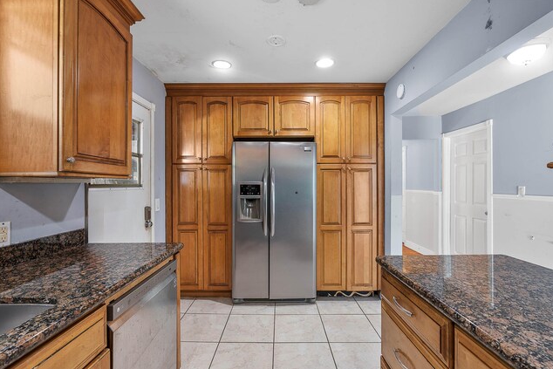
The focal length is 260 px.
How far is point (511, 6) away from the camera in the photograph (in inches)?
50.1

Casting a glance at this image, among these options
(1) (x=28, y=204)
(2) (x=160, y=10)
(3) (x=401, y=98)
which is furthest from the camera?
(3) (x=401, y=98)

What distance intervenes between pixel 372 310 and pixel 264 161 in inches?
75.8

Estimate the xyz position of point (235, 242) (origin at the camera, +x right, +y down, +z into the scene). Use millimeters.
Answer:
(-443, 626, 2776)

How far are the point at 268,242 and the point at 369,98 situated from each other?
2.01 m

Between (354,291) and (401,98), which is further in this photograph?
(354,291)

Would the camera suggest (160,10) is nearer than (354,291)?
Yes

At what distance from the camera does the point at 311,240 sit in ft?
9.15

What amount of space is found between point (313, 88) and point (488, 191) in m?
2.70

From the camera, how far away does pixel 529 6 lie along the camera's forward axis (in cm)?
119

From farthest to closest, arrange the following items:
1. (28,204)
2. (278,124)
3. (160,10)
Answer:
(278,124)
(160,10)
(28,204)

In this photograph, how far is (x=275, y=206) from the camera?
2.77m

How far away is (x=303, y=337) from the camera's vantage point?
223 cm

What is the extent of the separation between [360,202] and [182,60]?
7.76ft

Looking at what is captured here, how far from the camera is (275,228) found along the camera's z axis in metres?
2.77

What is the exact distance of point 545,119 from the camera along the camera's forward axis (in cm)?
277

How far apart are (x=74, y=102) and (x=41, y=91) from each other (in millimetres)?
115

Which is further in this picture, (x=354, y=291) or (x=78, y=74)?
(x=354, y=291)

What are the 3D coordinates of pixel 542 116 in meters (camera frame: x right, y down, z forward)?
(2.89, -0.74, 2.80)

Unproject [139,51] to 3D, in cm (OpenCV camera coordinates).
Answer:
(-119, -115, 224)

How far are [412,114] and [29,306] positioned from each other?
4781 mm

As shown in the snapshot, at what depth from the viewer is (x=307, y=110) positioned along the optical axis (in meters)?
2.99

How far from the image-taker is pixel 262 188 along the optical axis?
2.76 metres
